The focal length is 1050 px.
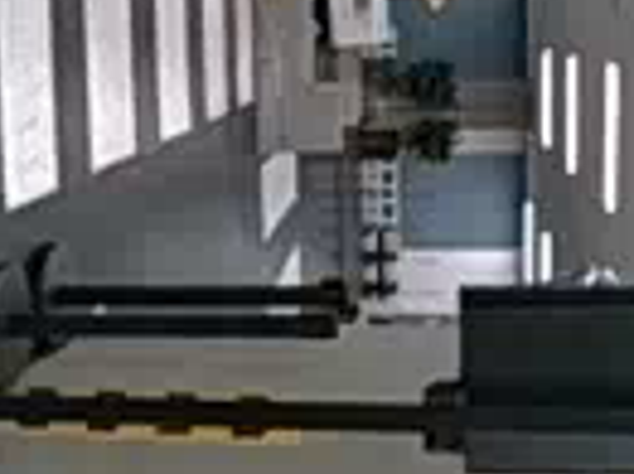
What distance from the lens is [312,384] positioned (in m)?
2.804

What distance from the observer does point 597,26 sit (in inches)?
335.42

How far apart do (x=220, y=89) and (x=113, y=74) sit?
193.1cm

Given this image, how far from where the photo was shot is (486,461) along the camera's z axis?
1.917 metres

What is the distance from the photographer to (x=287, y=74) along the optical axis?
7.453 meters

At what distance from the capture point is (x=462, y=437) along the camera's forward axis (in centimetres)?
180.6

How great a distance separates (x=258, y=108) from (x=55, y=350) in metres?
4.059

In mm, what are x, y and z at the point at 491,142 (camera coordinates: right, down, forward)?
(1705, -959, 10556)

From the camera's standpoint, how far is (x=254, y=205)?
6.707m

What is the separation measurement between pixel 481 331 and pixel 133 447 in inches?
46.33

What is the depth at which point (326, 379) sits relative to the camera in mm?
2829

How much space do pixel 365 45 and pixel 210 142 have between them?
4.941 meters

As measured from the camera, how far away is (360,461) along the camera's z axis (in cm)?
263.5

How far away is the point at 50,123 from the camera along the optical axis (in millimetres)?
3076

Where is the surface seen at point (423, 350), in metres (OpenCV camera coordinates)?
(0.293, 0.317, 3.043)

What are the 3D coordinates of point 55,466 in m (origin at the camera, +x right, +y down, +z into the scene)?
(-0.681, 0.592, 2.718)
